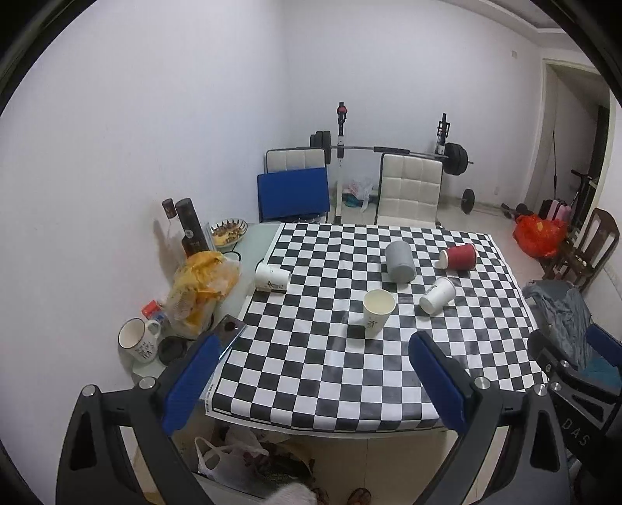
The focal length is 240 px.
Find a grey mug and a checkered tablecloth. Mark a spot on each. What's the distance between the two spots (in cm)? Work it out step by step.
Grey mug: pixel (400, 261), depth ≈ 66.3 cm
Checkered tablecloth: pixel (311, 373), depth ≈ 50.5 cm
Offset in the image plane ≈ 36.7 cm
Depth offset = 66.3 − 50.5 = 15.8 cm
Total distance = √(offset in the image plane² + depth offset²) = √(36.7² + 15.8²) = 40.0 cm
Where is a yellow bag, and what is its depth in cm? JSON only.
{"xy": [202, 295], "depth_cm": 50.2}
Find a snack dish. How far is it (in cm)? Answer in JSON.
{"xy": [228, 230], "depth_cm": 94.9}
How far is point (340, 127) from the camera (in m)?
2.046
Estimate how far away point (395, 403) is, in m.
0.434
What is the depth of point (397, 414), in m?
0.413
